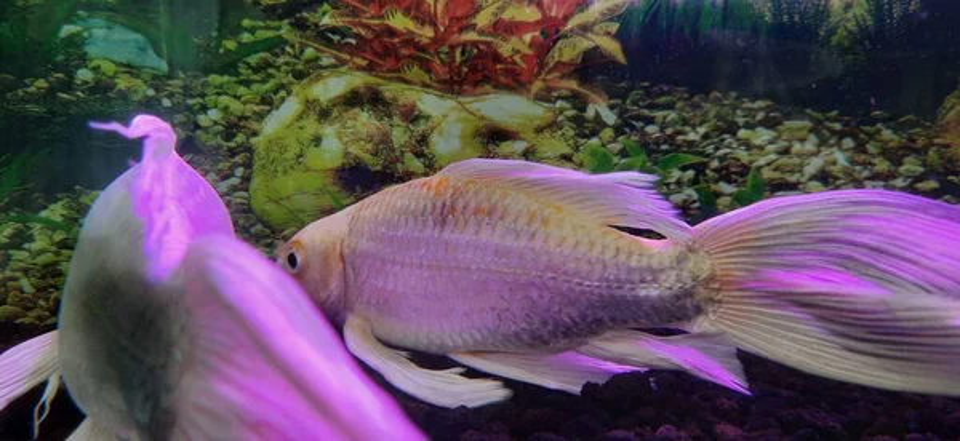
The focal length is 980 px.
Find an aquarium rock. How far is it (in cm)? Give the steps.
Location: (116, 43)
Edge pixels: (68, 24), (168, 66)
Apparent size = √((168 − 68)² + (66 − 24)²) = 108 px
Actual size ≈ 5.5 cm
Depth = focal length × actual size ÷ apparent size = 980 × 5.5 ÷ 108 = 49.9 cm
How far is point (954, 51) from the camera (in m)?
0.499
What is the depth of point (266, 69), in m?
0.512
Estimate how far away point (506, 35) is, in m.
0.494
